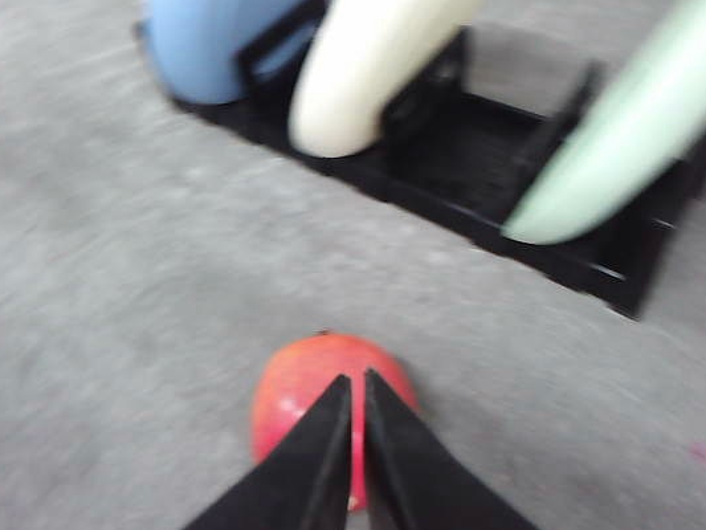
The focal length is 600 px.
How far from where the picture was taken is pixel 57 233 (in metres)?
0.44

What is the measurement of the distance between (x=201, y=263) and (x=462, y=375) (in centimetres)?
18.8

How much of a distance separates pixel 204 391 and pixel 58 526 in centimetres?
9.5

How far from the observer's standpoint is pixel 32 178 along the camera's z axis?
1.581 ft

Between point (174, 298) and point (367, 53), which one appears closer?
point (367, 53)

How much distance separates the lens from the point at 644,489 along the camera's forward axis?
28.2cm

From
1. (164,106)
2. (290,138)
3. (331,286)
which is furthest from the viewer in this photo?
(164,106)

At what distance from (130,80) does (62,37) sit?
5.11 inches

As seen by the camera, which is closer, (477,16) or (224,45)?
(224,45)

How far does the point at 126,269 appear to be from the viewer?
40.8 centimetres

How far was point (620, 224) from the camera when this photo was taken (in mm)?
315

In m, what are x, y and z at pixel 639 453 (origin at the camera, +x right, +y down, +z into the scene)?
(0.138, 0.091, 0.292)

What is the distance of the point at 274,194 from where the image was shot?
0.43 metres

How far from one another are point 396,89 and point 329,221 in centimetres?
10.1

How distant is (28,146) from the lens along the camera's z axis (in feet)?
1.67

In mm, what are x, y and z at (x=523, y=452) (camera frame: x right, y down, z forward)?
(84, 93, 299)

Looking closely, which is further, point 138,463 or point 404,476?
point 138,463

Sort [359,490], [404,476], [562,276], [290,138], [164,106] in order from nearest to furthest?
[404,476], [359,490], [562,276], [290,138], [164,106]

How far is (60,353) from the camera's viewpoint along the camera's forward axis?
37.4 cm

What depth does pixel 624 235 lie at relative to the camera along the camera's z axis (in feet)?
1.06

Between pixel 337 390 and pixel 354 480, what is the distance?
0.506 feet

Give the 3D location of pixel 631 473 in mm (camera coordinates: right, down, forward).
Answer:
(132, 99, 287)

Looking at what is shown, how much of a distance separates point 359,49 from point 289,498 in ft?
0.86
